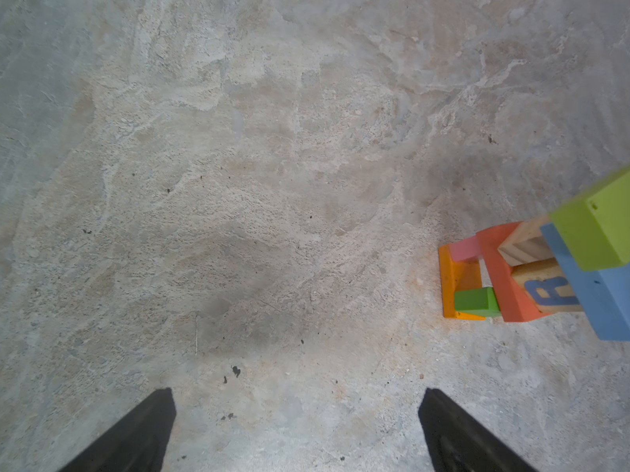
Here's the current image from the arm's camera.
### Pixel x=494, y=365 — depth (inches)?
Close to 9.0 inches.

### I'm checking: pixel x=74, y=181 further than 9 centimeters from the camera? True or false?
True

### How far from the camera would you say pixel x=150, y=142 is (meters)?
That's 0.201 meters.

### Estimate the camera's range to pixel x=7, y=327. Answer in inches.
Close to 5.8 inches.

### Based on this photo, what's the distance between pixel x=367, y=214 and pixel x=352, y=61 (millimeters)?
Looks like 152 millimeters.

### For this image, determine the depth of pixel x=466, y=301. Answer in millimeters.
It's 205 millimeters away.

